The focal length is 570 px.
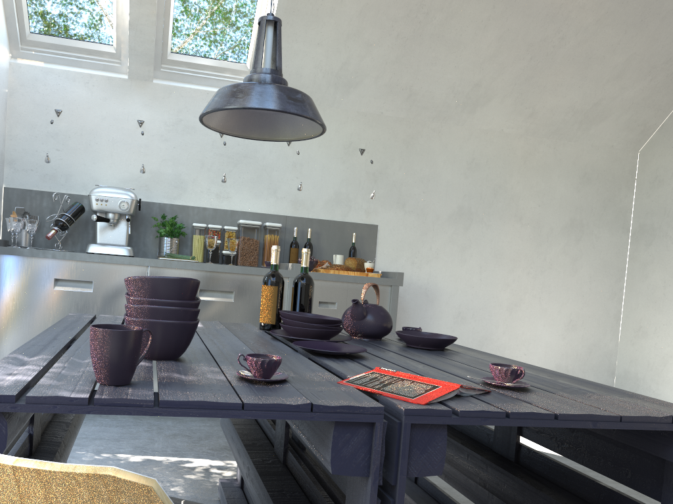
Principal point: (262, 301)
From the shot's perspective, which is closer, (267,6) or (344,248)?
(267,6)

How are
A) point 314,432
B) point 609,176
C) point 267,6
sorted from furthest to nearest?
point 609,176 → point 267,6 → point 314,432

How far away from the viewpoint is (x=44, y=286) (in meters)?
3.69

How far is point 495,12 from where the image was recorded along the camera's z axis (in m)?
4.05

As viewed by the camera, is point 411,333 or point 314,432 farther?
point 411,333

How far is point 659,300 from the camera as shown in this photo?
15.8ft

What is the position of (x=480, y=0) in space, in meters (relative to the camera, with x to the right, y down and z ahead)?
(1.51, -2.08, 3.98)

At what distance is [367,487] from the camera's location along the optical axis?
1122 millimetres

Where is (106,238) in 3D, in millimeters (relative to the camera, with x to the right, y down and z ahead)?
(-1119, -441, 4055)

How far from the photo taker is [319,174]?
4560 mm

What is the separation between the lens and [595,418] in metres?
1.20

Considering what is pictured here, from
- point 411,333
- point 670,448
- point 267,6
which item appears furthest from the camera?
point 267,6

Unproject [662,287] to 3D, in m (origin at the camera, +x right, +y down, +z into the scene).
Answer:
(3.32, -0.11, 4.81)

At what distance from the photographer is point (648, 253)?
4.96 meters

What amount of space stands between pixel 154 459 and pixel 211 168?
232 cm

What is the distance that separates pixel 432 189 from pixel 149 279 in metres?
3.88

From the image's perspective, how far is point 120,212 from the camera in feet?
12.9

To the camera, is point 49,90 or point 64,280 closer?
point 64,280

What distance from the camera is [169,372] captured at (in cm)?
128

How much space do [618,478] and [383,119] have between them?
12.0 ft

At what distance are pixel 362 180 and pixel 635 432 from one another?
3.50 m

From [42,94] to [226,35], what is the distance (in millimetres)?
1399

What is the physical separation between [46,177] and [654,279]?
499cm
